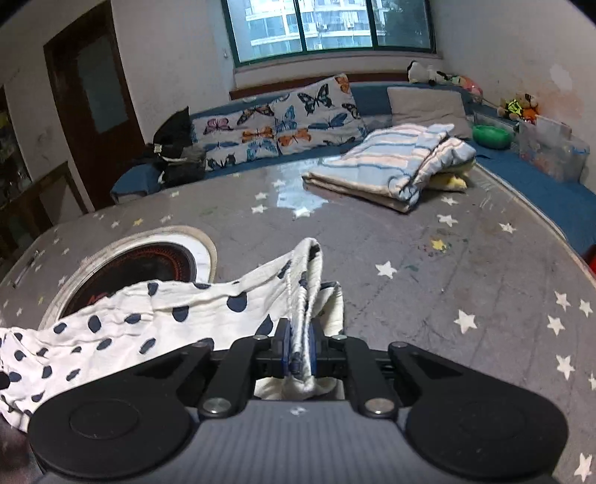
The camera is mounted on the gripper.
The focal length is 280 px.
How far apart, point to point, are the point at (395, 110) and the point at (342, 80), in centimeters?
Looks like 43.4 cm.

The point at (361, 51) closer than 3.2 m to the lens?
yep

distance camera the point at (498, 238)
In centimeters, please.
It's roughly 27.5 cm from the lens.

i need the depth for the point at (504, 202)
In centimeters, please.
I'd estimate 33.3 cm.

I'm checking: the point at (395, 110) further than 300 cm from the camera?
nope

